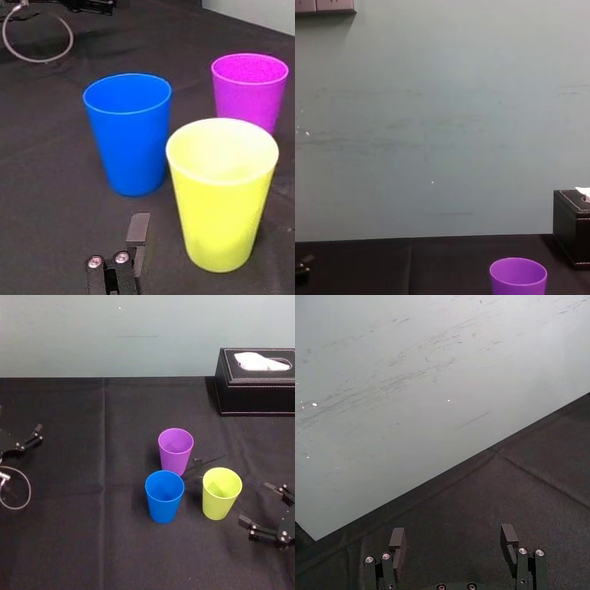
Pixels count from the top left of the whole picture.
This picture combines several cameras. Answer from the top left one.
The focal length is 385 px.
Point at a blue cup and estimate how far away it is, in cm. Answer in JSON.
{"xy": [128, 132], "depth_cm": 25.9}
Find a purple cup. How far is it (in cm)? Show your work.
Location: (250, 91)
Endpoints: (213, 80), (282, 98)
Span in pixels = √((282 − 213)² + (98 − 80)²) = 71 px
Real span ≈ 5.9 cm
Distance from the camera = focal length × real span / span in pixels = 385 × 5.9 / 71 = 32.0 cm
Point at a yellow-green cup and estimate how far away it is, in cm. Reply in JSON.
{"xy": [221, 195], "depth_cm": 19.4}
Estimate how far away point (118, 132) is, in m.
0.259
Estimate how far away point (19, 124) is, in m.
0.392
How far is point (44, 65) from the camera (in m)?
0.517
